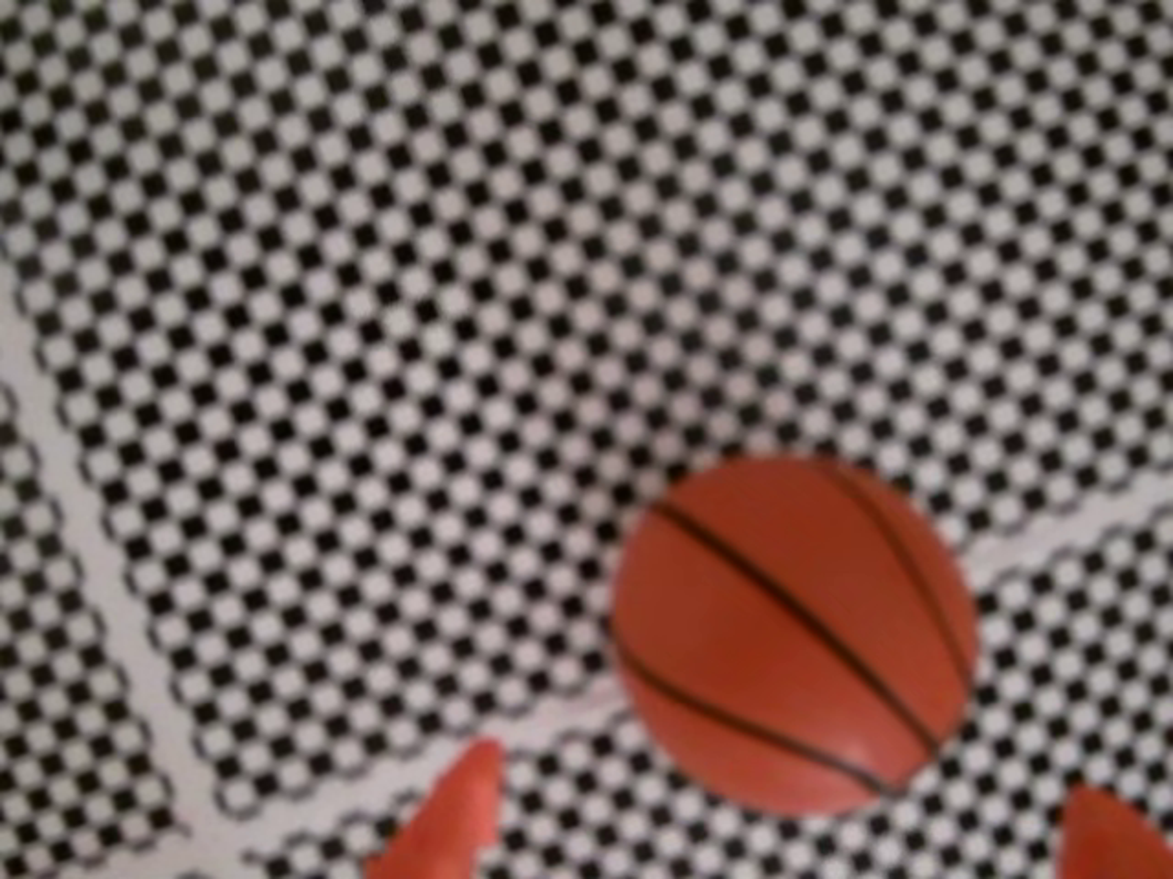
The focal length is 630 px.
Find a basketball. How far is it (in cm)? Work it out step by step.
Position in the image: (796, 621)
Edges: (631, 697), (957, 570)
Size in the image = sqrt((957 - 631)^2 + (697 - 570)^2) = 350 px
Real size ≈ 5.7 cm
Depth = focal length * real size / size in the image = 630 * 5.7 / 350 = 10.3 cm
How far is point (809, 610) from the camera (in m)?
0.095
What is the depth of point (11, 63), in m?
0.145
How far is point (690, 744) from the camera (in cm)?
10.5
